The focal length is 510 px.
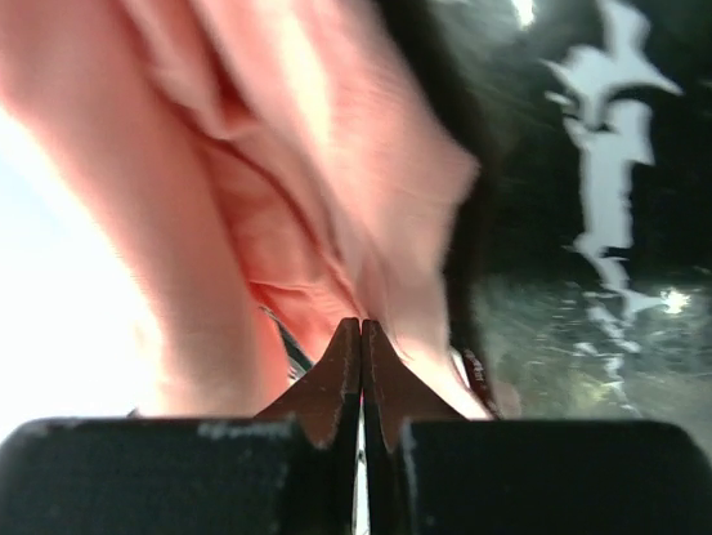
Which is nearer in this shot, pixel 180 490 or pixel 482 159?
pixel 180 490

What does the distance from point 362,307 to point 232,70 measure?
0.071 meters

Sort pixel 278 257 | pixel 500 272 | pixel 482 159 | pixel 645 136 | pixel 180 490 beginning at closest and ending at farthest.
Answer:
pixel 180 490, pixel 645 136, pixel 482 159, pixel 500 272, pixel 278 257

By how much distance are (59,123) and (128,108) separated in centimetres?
1.2

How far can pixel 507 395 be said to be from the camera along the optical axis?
14.6cm

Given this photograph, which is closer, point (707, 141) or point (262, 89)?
point (707, 141)

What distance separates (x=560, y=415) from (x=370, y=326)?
0.055m

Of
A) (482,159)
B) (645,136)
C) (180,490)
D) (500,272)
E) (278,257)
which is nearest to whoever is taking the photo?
(180,490)

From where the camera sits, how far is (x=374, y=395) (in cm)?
8.9

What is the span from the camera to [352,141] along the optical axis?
0.289ft

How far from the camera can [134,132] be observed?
0.303ft

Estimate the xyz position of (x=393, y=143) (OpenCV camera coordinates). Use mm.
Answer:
(6, -21, 84)

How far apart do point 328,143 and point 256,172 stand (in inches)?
1.07

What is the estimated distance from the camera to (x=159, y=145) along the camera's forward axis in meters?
0.097

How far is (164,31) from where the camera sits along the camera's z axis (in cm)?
8.8

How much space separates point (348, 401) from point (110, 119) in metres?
0.065

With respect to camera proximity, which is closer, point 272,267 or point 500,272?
point 500,272

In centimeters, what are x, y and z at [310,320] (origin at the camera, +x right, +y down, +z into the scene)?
(-1.3, 1.6, 15.1)

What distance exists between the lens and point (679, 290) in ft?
0.222

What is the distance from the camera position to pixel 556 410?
13.0 cm

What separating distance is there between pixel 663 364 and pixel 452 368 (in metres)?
0.073

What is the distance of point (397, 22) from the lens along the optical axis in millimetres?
69

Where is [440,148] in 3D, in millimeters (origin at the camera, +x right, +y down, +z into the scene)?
(14, -19, 81)
